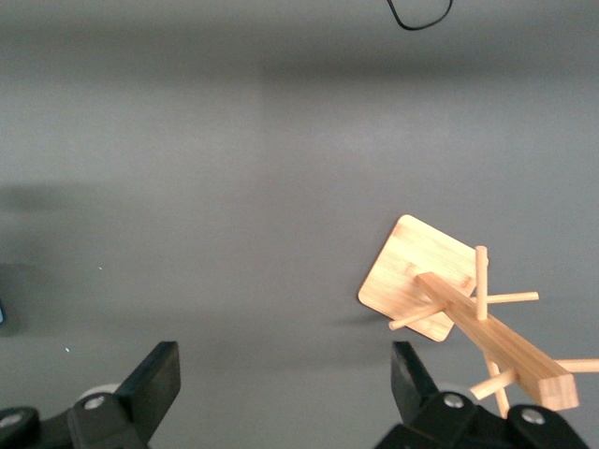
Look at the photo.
Distance from the peg rack at (469, 310) to the spot at pixel (540, 423)?
(a) 57 cm (b) 34 cm (c) 97 cm
-> b
Distance from the spot at pixel (265, 431) to the spot at pixel (48, 249)?
(a) 32 cm (b) 48 cm
-> b
Distance from the spot at pixel (372, 38) to the spot at pixel (100, 294)?
(a) 61 cm (b) 35 cm
-> a
Distance from the spot at pixel (38, 194) to the spot at pixel (211, 379)?
(a) 23 cm (b) 43 cm (c) 12 cm
-> b
